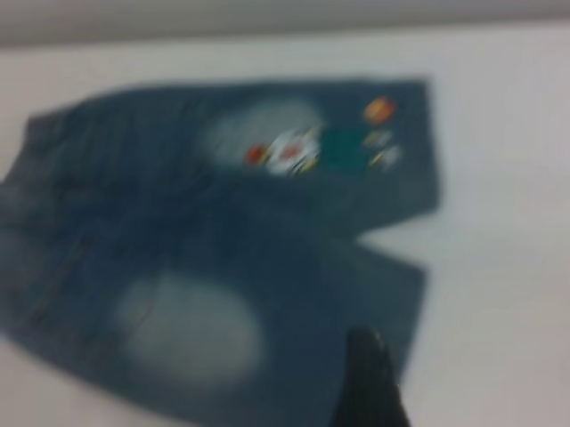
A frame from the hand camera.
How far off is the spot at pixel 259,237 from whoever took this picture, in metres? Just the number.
0.539
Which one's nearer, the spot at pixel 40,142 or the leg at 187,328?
leg at 187,328
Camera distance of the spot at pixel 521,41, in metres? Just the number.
0.645
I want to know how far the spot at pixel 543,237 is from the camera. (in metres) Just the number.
0.510
